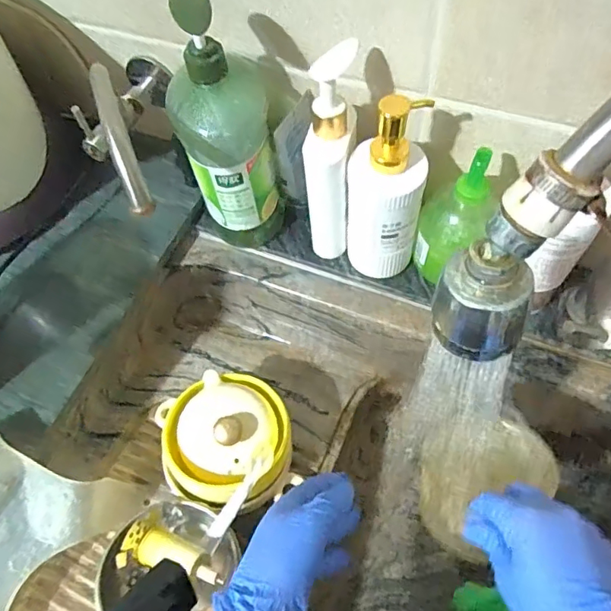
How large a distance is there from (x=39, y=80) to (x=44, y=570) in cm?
52.8

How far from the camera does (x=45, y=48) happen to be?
0.586 m

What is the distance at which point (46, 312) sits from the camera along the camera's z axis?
620mm

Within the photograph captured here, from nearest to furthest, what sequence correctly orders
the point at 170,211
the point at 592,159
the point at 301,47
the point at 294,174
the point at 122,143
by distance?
the point at 592,159
the point at 122,143
the point at 301,47
the point at 294,174
the point at 170,211

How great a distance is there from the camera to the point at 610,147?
8.21 inches

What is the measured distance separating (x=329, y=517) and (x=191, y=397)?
23.1cm

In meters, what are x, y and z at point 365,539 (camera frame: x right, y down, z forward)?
(0.073, 0.288, 0.645)

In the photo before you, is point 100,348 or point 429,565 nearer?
point 100,348

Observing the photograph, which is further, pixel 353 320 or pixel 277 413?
pixel 353 320

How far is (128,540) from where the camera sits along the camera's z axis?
1.527 feet

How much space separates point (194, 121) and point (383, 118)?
175 millimetres

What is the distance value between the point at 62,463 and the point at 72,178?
0.338 metres

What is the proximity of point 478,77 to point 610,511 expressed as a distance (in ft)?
1.762

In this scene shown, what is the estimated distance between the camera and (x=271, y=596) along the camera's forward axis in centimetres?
31.4

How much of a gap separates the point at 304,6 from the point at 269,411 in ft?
1.280

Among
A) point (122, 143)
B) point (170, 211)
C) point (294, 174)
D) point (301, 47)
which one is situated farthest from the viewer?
point (170, 211)

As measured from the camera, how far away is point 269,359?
2.123 feet

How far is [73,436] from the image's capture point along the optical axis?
581 millimetres

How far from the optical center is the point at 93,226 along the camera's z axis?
0.647 metres

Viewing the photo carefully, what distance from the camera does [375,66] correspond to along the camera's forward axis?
48.0 cm

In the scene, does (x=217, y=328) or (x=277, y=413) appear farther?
(x=217, y=328)

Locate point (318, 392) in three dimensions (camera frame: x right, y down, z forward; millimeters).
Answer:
(16, 106, 637)

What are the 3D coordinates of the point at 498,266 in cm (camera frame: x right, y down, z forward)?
(9.3, -1.9, 25.0)
